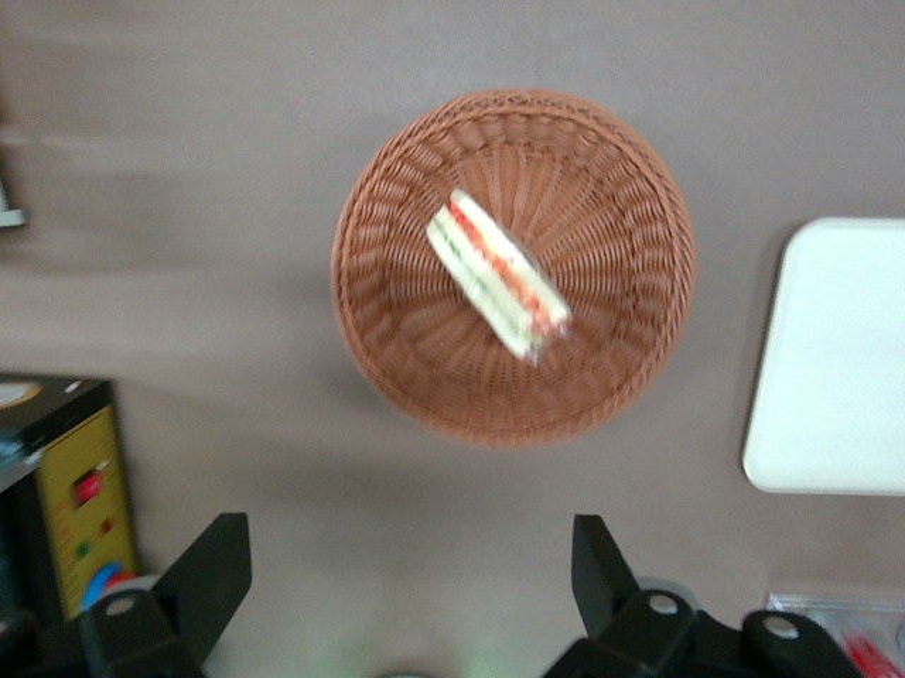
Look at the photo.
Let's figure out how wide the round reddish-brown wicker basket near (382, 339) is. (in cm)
About 28.8cm across.
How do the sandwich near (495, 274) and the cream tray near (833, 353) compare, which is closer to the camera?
The sandwich.
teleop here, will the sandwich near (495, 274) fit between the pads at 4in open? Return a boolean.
true
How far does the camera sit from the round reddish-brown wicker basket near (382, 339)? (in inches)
Close to 19.2in.
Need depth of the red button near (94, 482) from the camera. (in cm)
The red button near (94, 482) sits about 50.8cm away.
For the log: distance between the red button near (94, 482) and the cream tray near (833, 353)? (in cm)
Somewhere around 70.2cm.
